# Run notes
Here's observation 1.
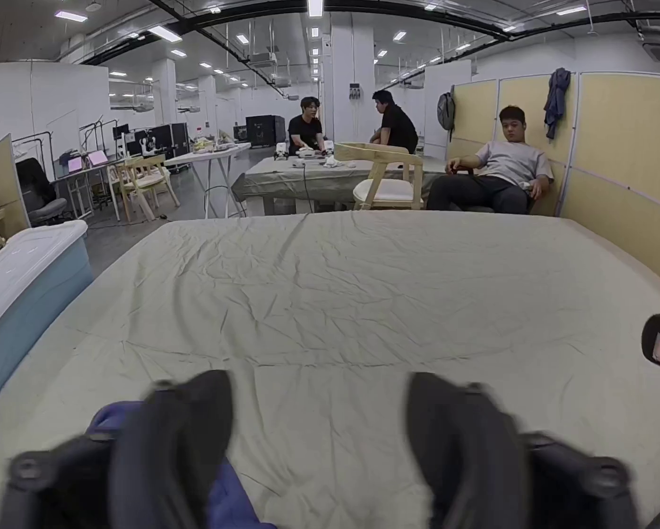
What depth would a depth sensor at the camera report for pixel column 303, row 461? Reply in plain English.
Looks like 270 mm.

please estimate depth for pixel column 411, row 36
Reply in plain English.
5450 mm from the camera.

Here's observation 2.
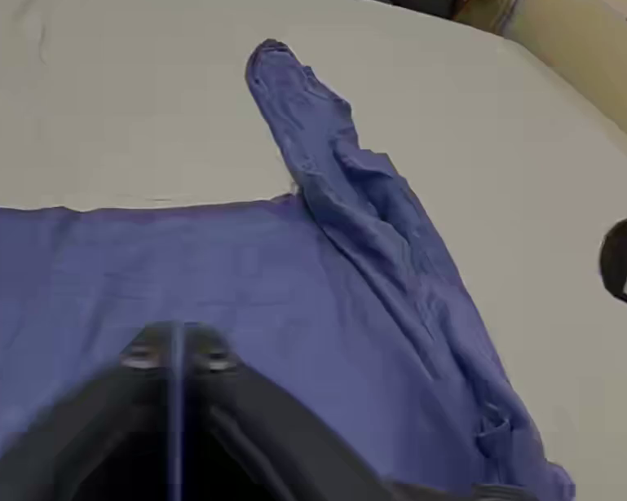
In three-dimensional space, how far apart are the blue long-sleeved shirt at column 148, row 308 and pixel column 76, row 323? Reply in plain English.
That's roughly 56 mm.

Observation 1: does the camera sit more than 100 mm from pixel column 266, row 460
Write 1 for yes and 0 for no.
1

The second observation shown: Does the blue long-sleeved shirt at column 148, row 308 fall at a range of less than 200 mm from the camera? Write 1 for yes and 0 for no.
0

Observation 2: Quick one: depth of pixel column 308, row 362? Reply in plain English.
365 mm or so.

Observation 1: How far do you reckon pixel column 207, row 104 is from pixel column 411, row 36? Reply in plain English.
Roughly 6044 mm in a straight line.

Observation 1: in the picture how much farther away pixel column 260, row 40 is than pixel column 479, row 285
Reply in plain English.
It's 5018 mm deeper.

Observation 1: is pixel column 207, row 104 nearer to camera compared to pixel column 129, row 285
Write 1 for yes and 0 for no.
0

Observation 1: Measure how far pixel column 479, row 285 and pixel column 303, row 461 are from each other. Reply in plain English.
527 mm or so.

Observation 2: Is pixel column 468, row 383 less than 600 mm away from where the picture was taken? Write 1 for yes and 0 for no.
1

